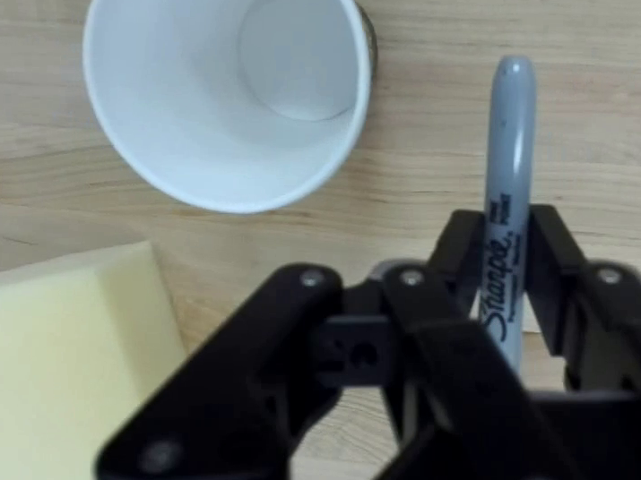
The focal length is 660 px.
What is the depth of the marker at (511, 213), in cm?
16.5
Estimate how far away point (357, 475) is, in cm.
33.5
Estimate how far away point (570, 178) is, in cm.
29.7
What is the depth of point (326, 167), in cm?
20.1
